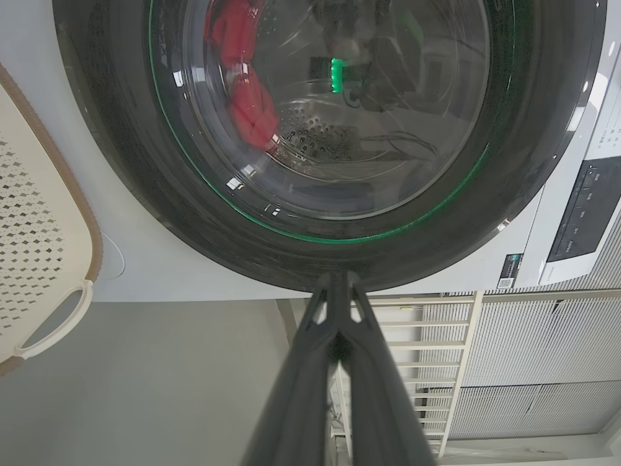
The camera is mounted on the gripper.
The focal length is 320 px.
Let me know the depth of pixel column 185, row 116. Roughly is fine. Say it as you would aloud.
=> Three hundred sixty-three millimetres.
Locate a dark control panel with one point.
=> column 590, row 207
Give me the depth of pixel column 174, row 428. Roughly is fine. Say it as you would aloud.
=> Eight hundred forty-one millimetres.
